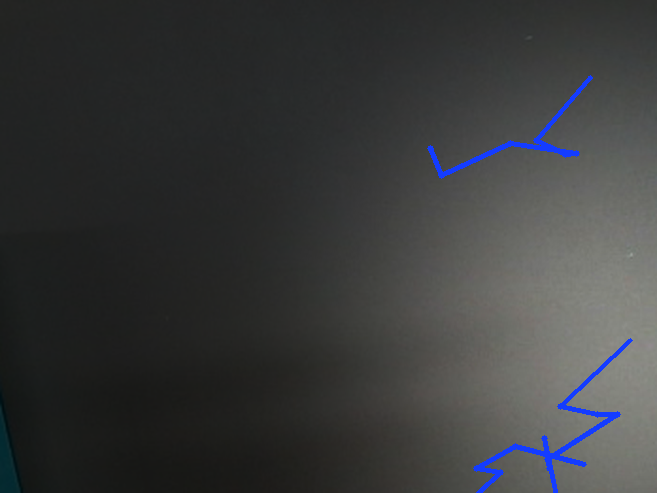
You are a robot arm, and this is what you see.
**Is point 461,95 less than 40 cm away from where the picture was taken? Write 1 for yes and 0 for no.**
0

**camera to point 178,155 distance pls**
Maybe 52.3 cm.

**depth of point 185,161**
52.4 cm.

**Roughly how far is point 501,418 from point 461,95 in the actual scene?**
approx 24.0 cm

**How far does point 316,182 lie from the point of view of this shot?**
Around 53.3 cm.

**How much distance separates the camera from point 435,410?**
The camera is 55.3 cm from point 435,410.

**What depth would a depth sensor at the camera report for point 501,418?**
It's roughly 55.7 cm from the lens.

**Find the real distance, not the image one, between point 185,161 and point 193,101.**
Somewhere around 4.3 cm.

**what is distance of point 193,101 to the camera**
Approximately 52.1 cm.

